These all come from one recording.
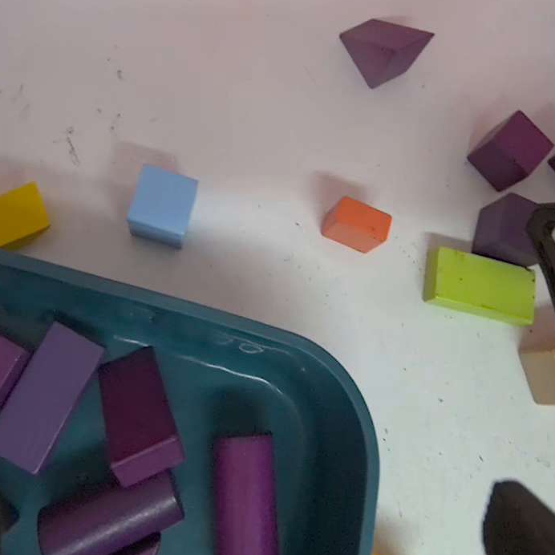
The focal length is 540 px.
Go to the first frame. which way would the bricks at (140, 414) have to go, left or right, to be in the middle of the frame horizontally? right
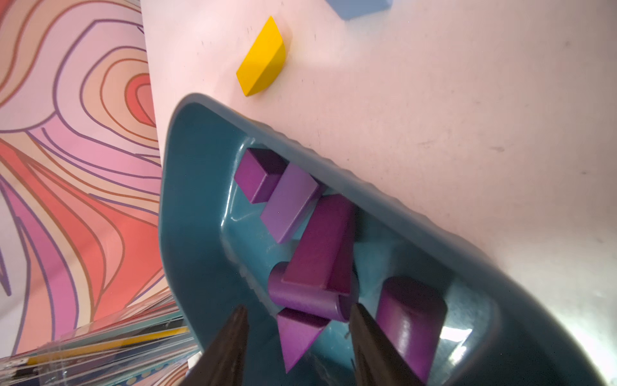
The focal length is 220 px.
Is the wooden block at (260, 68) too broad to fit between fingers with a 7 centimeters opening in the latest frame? no
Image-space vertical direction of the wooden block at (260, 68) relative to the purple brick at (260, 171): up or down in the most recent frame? up
